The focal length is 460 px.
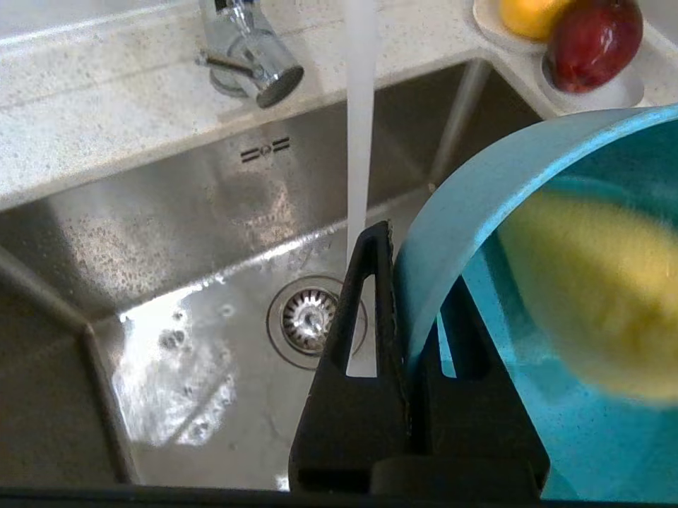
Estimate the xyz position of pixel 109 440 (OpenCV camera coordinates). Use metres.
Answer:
(-0.222, 0.181, 0.448)

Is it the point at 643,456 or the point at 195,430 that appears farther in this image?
the point at 195,430

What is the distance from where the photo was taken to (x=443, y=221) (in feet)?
0.336

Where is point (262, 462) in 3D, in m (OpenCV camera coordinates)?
(-0.078, 0.213, 0.467)

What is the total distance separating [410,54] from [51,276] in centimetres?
42.1

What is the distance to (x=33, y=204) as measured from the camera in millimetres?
370

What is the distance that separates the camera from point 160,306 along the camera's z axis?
1.752 ft

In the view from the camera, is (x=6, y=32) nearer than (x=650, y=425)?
No

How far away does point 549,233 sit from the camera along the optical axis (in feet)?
0.491

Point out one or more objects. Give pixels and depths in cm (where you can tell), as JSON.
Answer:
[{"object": "desk", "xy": [40, 106], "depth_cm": 40.0}, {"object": "white saucer", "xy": [594, 95], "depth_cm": 45.3}, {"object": "tap", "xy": [251, 52]}]

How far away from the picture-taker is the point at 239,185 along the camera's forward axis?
45.3 centimetres

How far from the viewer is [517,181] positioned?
0.086m

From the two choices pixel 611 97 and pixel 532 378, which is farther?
pixel 611 97

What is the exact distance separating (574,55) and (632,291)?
14.51 inches

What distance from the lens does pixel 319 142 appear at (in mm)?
459

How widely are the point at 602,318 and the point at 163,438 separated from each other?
1.471ft

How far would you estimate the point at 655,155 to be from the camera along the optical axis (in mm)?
125

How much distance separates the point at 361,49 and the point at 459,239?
0.151 m
